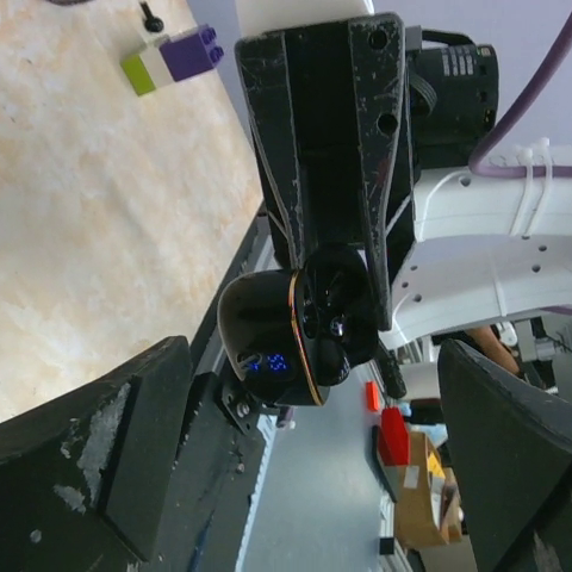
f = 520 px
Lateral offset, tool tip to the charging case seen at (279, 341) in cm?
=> left by 0.9 cm
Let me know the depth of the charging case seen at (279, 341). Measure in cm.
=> about 16.0 cm
